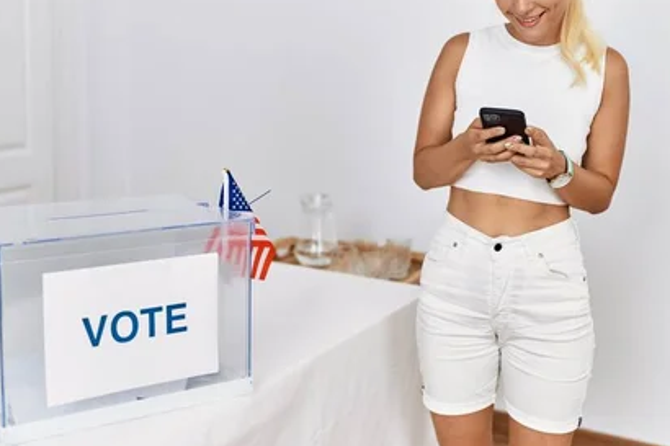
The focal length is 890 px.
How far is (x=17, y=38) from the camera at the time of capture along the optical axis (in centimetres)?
310

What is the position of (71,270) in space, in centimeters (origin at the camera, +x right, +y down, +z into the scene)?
(-32, 6, 107)

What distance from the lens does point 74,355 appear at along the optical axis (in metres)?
1.08

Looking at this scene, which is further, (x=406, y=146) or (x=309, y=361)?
(x=406, y=146)

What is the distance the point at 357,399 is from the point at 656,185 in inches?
51.9

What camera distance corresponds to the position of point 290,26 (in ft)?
9.54

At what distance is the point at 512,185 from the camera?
61.4 inches

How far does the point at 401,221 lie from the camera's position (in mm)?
2833

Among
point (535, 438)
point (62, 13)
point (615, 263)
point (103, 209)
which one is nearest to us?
point (103, 209)

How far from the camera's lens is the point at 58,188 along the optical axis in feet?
11.1

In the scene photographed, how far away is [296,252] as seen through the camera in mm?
2609

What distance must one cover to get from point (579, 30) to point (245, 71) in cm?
165

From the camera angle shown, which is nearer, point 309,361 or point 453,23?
point 309,361

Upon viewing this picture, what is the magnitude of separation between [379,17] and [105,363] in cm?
188

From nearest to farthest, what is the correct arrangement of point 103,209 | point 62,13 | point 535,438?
point 103,209, point 535,438, point 62,13

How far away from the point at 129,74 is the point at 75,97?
0.25 metres

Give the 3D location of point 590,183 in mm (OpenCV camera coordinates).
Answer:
(434, -67, 1532)

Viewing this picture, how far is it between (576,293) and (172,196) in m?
0.70

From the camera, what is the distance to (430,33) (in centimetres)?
269

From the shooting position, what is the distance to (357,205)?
9.47 ft

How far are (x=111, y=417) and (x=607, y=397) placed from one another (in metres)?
1.87

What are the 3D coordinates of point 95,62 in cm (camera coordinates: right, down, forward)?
(-89, -60, 330)

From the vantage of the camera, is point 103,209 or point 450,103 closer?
point 103,209
